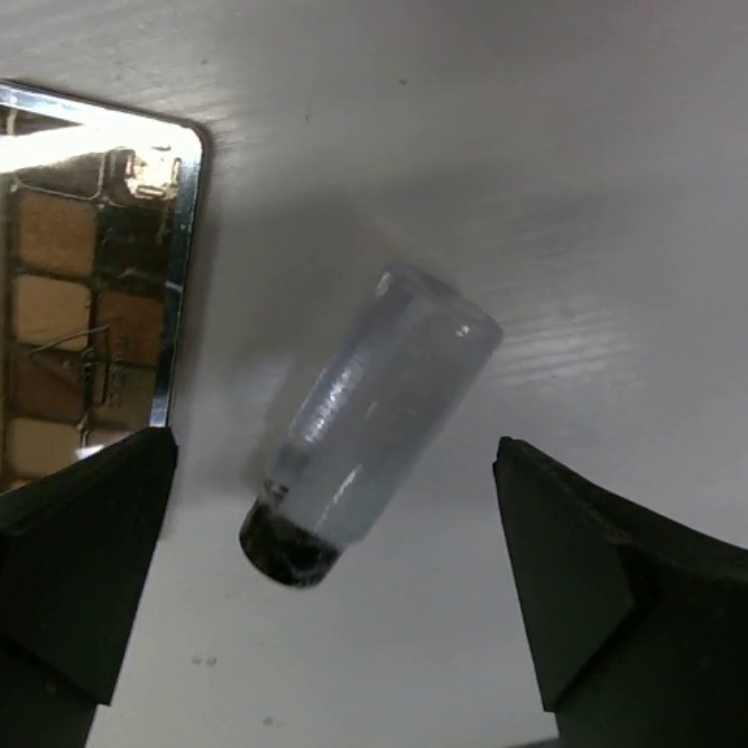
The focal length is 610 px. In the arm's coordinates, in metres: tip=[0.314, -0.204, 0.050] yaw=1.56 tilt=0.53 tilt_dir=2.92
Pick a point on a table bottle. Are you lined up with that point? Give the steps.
Table bottle: pixel (363, 423)
Going straight down, the gripper lands at: (328, 438)
Gap right in the image ~ 0.009 m
Gap up in the image ~ 0.005 m
Image right, in the arm's axes = (cos(yaw), sin(yaw)) = (cos(1.56), sin(1.56)) = (0.011, 1.000)
Image up, in the arm's axes = (-sin(yaw), cos(yaw)) = (-1.000, 0.011)
Move = gap right * image right + gap up * image up = 0.009 * (0.011, 1.000) + 0.005 * (-1.000, 0.011) = (-0.005, 0.009) m
Target = tip + move = (0.314, -0.204) + (-0.005, 0.009) = (0.309, -0.195) m
Length of the move = sqrt((-0.005)**2 + 0.009**2) = 0.010 m
Lined up (within 0.02 m)? 0.010 < 0.02, so yes
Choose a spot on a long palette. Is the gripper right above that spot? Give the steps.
Long palette: pixel (77, 328)
Going straight down, the gripper lands at: (328, 438)
Gap right in the image ~ -0.064 m
Gap up in the image ~ 0.023 m
Image right, in the arm's axes = (cos(yaw), sin(yaw)) = (cos(1.56), sin(1.56)) = (0.011, 1.000)
Image up, in the arm's axes = (-sin(yaw), cos(yaw)) = (-1.000, 0.011)
Move = gap right * image right + gap up * image up = -0.064 * (0.011, 1.000) + 0.023 * (-1.000, 0.011) = (-0.024, -0.064) m
Target = tip + move = (0.314, -0.204) + (-0.024, -0.064) = (0.290, -0.268) m
Length of the move = sqrt((-0.024)**2 + (-0.064)**2) = 0.068 m
Lined up (within 0.02 m)? 0.068 >= 0.02, so no
